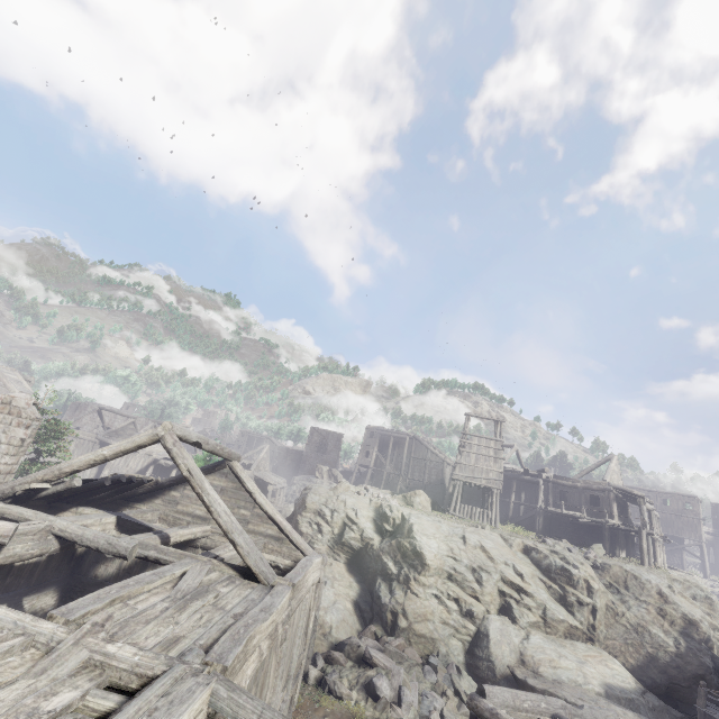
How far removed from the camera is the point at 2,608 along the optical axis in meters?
5.10

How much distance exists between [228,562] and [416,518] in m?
13.5

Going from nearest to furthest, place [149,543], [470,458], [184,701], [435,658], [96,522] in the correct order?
1. [184,701]
2. [149,543]
3. [96,522]
4. [435,658]
5. [470,458]

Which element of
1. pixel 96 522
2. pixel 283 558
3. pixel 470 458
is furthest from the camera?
pixel 470 458

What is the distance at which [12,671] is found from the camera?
429cm

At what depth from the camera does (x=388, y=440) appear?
53031 millimetres

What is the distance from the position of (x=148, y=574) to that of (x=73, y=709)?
3.74 m

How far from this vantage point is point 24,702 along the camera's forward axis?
3.87 metres

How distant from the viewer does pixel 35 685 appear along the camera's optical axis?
419 cm

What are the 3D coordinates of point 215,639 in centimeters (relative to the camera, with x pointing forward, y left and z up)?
(593, 238, -462)

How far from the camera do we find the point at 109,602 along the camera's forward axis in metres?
6.15

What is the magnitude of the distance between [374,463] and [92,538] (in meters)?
43.7

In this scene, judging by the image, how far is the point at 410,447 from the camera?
2010 inches

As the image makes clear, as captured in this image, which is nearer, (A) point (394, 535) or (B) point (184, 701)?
(B) point (184, 701)

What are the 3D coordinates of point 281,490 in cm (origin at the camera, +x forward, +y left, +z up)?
(4481, 973, -1631)

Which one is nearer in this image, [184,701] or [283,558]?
[184,701]

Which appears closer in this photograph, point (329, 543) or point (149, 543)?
point (149, 543)

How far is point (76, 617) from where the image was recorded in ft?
17.8

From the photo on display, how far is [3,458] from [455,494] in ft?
86.8

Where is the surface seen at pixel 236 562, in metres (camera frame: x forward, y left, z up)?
(11.09, 3.80, -6.26)

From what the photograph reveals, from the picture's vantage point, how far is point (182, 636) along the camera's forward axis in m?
5.79

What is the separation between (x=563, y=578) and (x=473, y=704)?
42.1ft

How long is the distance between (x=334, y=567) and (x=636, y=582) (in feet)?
56.7
